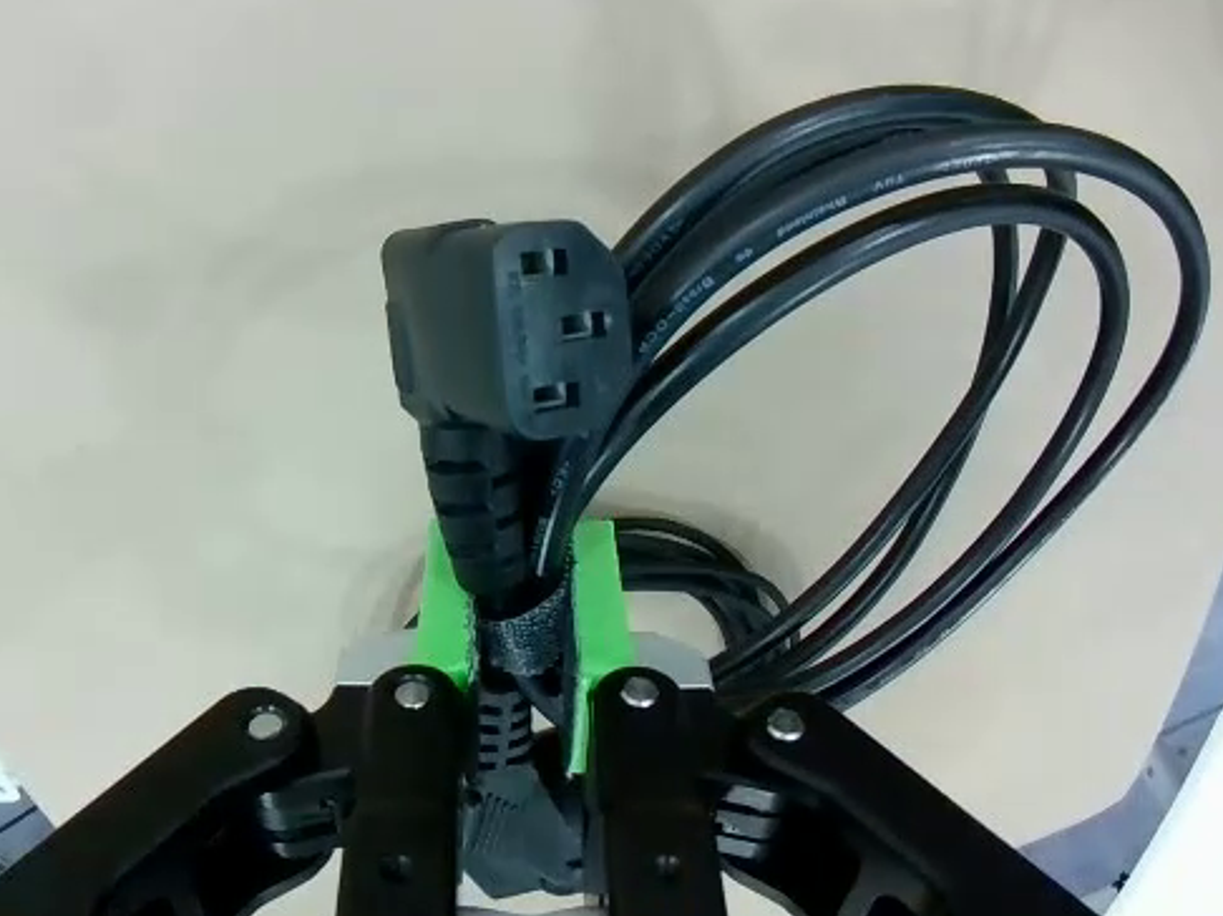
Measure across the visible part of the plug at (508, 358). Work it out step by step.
Real span: about 2.2 cm
Edge pixels: (508, 225), (508, 434)
Span in pixels = 434 - 225 = 209 px
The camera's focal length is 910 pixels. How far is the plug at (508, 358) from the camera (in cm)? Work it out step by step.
Distance from the camera = focal length * real span / span in pixels = 910 * 2.2 / 209 = 9.6 cm
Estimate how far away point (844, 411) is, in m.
0.287
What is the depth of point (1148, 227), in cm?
25.4
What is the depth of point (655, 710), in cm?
10.5
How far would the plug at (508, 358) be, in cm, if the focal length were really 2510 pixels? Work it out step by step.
Distance from the camera = focal length * real span / span in pixels = 2510 * 2.2 / 209 = 26.4 cm
